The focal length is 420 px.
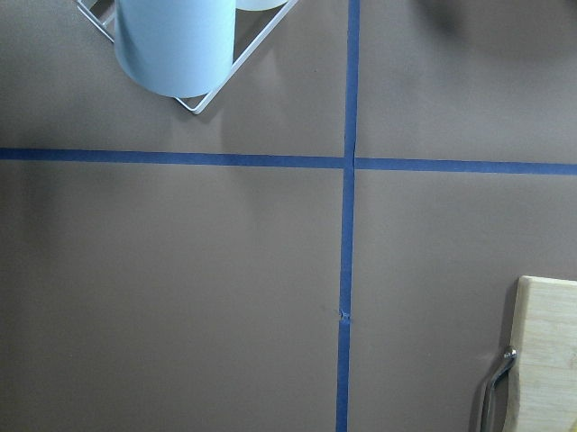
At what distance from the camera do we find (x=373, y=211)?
14.29 inches

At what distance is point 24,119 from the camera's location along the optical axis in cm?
35.7

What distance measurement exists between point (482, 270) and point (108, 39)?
375mm

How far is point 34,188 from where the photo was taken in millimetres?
358

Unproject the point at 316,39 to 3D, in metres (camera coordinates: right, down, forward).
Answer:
(0.024, -0.153, 0.358)

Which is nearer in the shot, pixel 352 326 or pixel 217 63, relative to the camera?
pixel 217 63

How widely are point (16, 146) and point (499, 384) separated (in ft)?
1.531

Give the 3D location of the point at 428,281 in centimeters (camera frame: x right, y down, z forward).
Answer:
(12.2, 5.5, 36.5)

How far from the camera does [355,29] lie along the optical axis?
359 millimetres

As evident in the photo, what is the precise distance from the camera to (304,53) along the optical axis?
0.358 meters

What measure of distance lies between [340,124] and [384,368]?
0.709 ft

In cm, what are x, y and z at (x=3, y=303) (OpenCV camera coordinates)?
(-24.7, 7.4, 36.0)

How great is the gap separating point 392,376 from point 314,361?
7.0 centimetres

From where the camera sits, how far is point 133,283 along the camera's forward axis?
1.187ft

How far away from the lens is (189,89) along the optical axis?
261 mm

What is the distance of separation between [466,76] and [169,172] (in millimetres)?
268

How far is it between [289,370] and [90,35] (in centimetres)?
33.5

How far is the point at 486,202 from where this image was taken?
0.364 metres

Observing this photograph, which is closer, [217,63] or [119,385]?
[217,63]

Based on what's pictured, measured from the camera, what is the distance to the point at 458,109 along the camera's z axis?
0.362 meters
